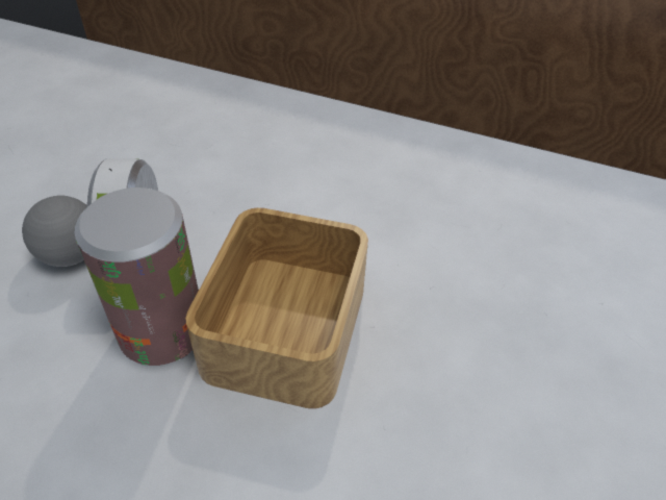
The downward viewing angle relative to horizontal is 46 deg.
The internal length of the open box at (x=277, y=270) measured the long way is 12cm.
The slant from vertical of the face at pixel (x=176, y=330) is 0 deg.
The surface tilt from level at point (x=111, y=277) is 90 deg.
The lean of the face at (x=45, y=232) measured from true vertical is 42 deg.
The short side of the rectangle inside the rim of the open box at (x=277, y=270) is 9cm.
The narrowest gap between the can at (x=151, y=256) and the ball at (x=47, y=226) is 6cm.
